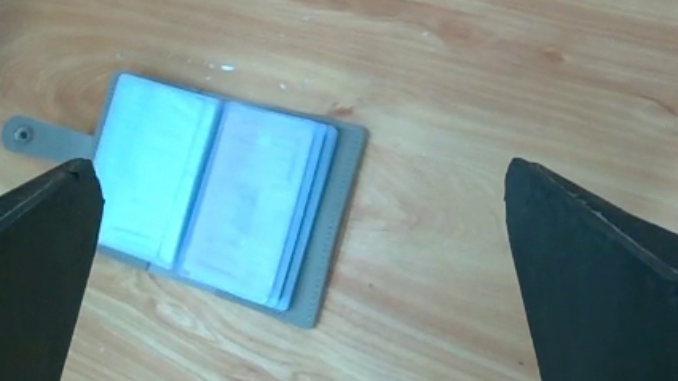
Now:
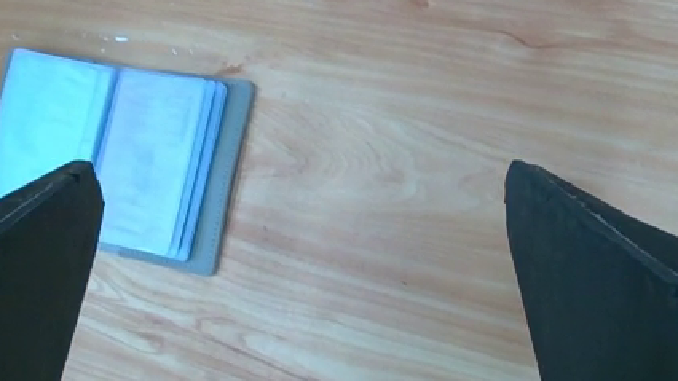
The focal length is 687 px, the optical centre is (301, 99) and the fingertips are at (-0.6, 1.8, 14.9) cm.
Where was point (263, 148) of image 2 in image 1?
[373, 199]
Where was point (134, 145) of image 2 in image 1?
[237, 184]
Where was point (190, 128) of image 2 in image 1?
[297, 171]
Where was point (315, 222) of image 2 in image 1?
[425, 285]
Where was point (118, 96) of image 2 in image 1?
[223, 130]
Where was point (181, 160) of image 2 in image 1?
[286, 204]
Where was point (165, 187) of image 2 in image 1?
[267, 231]
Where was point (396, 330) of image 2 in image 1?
out of view
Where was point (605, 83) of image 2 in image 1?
out of view
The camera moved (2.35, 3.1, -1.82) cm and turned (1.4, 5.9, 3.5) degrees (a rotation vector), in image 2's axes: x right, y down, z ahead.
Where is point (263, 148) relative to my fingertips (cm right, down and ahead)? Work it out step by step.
Same point in image 1: (373, 199)
Lens distortion: small
Corrected for the turn = (373, 199) rotated by (-1.4, -5.9, -3.5) degrees = (309, 213)
Parallax in y = 213 - 148 = 65 px
Pixels from centre = 213 - 99 = 114 px
Depth = (focal length * move down - pixels from centre * move ahead) / parallax = (687 * 3.1 - 114 * (-1.82)) / 65 = (2129.7 - (-207.48)) / 65 = 2337.18 / 65 = 36.0 cm
Right of the camera = (x - centre x) * depth / focal length = (263 - 301) * 36.0 / 687 = -2.0 cm
Down from the camera = (y - centre y) * depth / focal length = (148 - 99) * 36.0 / 687 = 2.6 cm
From the fingertips = (right, down, depth) - fingertips = (-2.0, 2.6, 36.0) - (-0.6, 1.8, 14.9) = (-1.4, 0.8, 21.1) cm
Between the fingers? no
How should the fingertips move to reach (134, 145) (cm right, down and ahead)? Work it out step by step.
Same point in image 1: (237, 184)
Lens distortion: small
Corrected for the turn = (237, 184) rotated by (-1.4, -5.9, -3.5) degrees = (170, 208)
Parallax in y = 208 - 145 = 63 px
Pixels from centre = 208 - 99 = 109 px
Depth = (focal length * move down - pixels from centre * move ahead) / parallax = (687 * 3.1 - 109 * (-1.82)) / 63 = (2129.7 - (-198.38)) / 63 = 2328.08 / 63 = 37.0 cm
Right of the camera = (x - centre x) * depth / focal length = (134 - 301) * 37.0 / 687 = -9.0 cm
Down from the camera = (y - centre y) * depth / focal length = (145 - 99) * 37.0 / 687 = 2.5 cm
From the fingertips = (right, down, depth) - fingertips = (-9.0, 2.5, 37.0) - (-0.6, 1.8, 14.9) = (-8.4, 0.7, 22.1) cm
Between the fingers? no
